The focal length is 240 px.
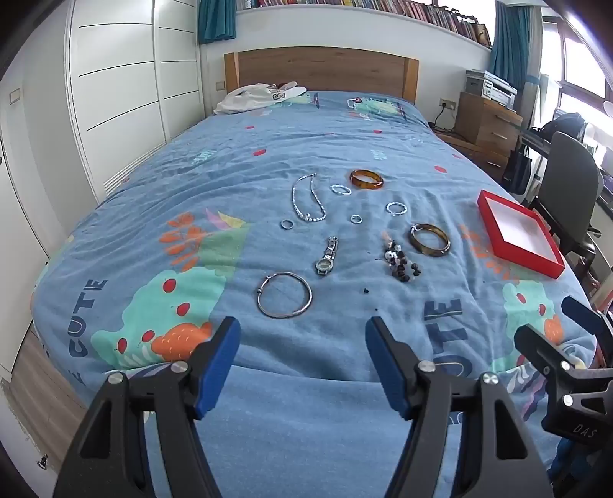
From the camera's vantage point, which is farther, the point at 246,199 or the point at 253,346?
the point at 246,199

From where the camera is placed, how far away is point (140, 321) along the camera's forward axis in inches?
9.94

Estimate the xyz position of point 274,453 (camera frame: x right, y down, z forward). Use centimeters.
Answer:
(-2.5, 16.8, 15.0)

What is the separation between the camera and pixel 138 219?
16.53 inches

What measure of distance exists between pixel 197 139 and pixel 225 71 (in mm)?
1332

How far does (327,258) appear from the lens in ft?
1.11

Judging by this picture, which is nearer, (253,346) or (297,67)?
(253,346)

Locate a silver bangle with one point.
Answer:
(284, 294)

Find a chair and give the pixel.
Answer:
(571, 184)

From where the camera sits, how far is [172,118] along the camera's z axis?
128.6 centimetres

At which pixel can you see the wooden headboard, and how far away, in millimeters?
(322, 71), 1415 millimeters

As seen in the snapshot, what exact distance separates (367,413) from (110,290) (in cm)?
40.3

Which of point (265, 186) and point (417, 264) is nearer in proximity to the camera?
point (417, 264)

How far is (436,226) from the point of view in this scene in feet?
1.20

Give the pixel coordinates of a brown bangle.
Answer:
[430,239]

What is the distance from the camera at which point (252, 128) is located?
0.86 m

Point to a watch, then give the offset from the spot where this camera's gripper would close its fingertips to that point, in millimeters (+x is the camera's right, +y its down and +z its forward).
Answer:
(326,256), offset (34, -38, 209)

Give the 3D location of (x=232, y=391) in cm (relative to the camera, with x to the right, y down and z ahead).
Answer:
(-6.9, 12.9, 19.5)

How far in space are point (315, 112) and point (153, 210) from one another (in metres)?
1.06

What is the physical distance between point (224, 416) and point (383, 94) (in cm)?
189.6

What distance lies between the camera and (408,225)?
377mm

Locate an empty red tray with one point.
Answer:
(519,234)

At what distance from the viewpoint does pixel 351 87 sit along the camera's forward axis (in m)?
1.48
